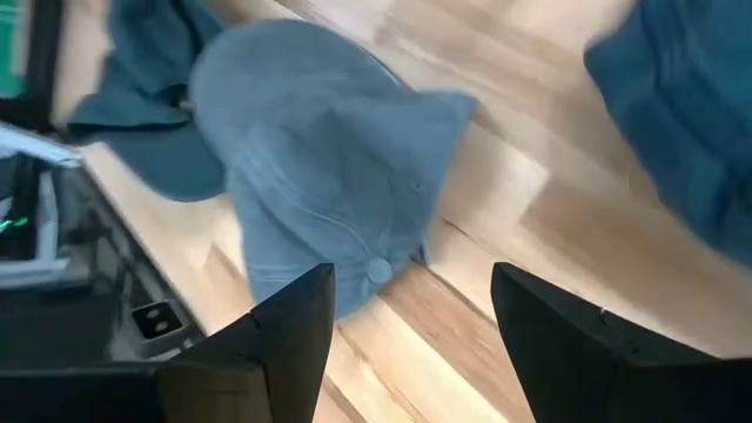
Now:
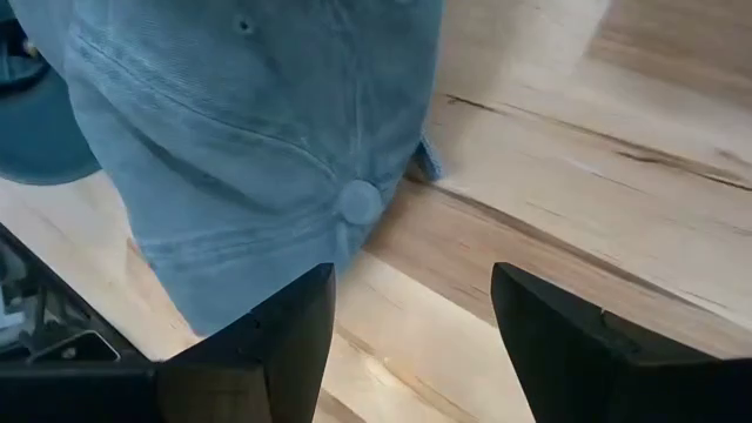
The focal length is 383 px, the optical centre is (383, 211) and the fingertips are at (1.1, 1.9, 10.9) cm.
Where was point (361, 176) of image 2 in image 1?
[383, 255]
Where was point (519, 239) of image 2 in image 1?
[468, 312]
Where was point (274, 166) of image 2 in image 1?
[333, 236]
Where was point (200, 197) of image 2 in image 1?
[286, 244]
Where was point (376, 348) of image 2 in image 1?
[370, 357]
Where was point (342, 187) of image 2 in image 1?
[370, 258]
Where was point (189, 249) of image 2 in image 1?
[277, 275]
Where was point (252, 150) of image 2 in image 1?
[323, 225]
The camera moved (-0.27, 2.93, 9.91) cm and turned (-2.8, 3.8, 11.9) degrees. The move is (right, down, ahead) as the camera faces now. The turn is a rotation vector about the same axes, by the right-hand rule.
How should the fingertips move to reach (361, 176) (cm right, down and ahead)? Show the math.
Match in image 1: (383, 255)
Lens distortion: small
With the camera's turn undone = (383, 255) rotated by (2.8, -3.8, -11.9) degrees = (365, 238)
Shift in y = 238 − 176 = 62 px
Pixels from centre = 238 − 211 = 27 px
Depth = (focal length × move down − pixels from centre × move ahead) ÷ shift = (383 × 2.93 − 27 × 9.91) ÷ 62 = (1122.19 − 267.57) ÷ 62 = 854.62 ÷ 62 = 13.8 cm
Right of the camera = (x − centre x) × depth ÷ focal length = (361 − 383) × 13.8 ÷ 383 = -0.8 cm
Down from the camera = (y − centre y) × depth ÷ focal length = (176 − 211) × 13.8 ÷ 383 = -1.3 cm
From the fingertips = (right, down, depth) − fingertips = (-0.8, -1.3, 13.8) − (1.1, 1.9, 10.9) = (-1.9, -3.2, 2.9) cm
Between the fingers? no
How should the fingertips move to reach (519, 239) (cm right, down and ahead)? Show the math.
Match in image 1: (468, 312)
Lens distortion: small
With the camera's turn undone = (468, 312) rotated by (2.8, -3.8, -11.9) degrees = (458, 275)
Shift in x = 458 − 519 = -61 px
Pixels from centre = 458 − 383 = 75 px
Depth = (focal length × move right − pixels from centre × move ahead) ÷ shift = (383 × (-0.27) − 75 × 9.91) ÷ (-61) = (-103.41 − 743.25) ÷ (-61) = -846.66 ÷ (-61) = 13.9 cm
Right of the camera = (x − centre x) × depth ÷ focal length = (519 − 383) × 13.9 ÷ 383 = 4.9 cm
Down from the camera = (y − centre y) × depth ÷ focal length = (239 − 211) × 13.9 ÷ 383 = 1.0 cm
From the fingertips = (right, down, depth) − fingertips = (4.9, 1.0, 13.9) − (1.1, 1.9, 10.9) = (3.8, -0.9, 3.0) cm
Between the fingers? no
